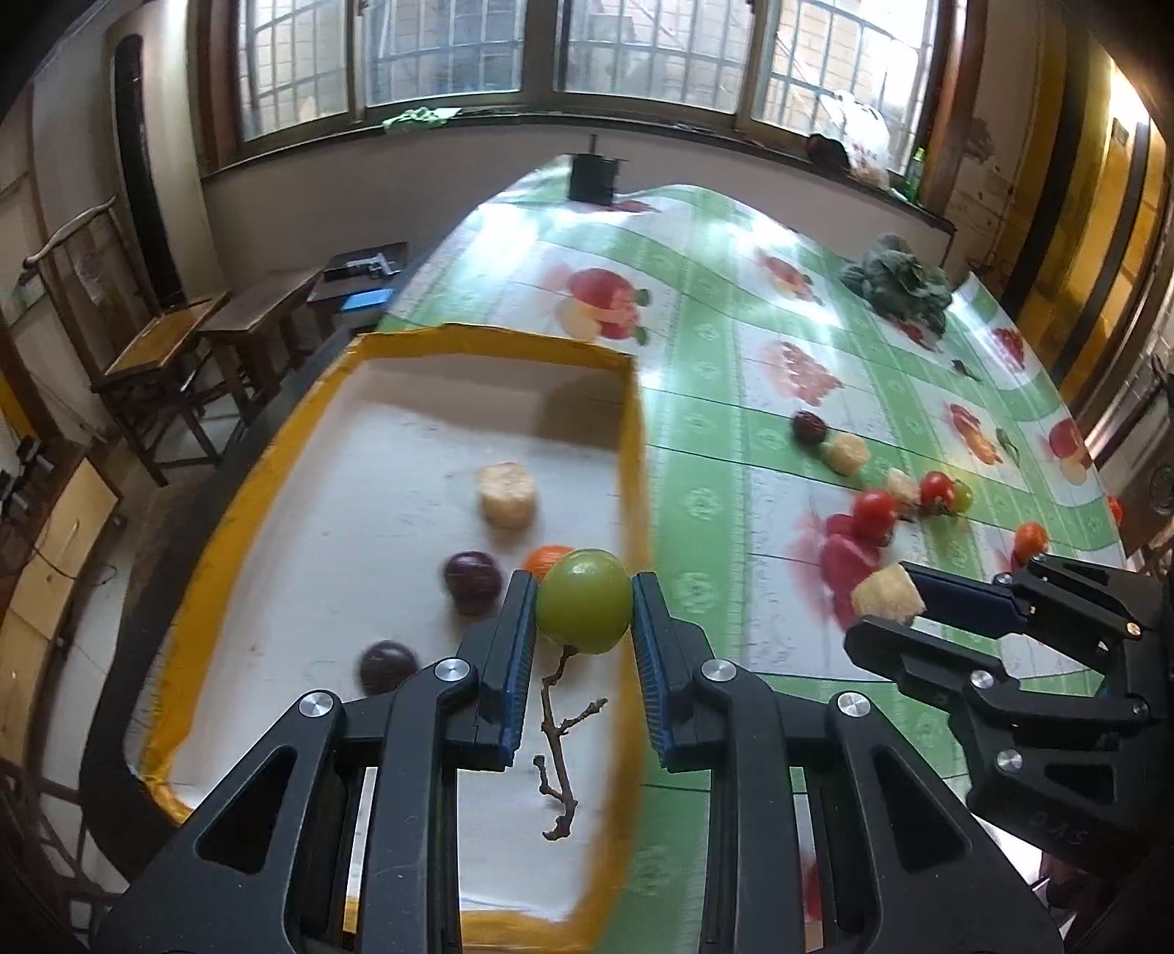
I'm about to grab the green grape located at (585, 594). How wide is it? About 2.4cm.
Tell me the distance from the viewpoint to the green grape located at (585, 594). About 10.7cm.
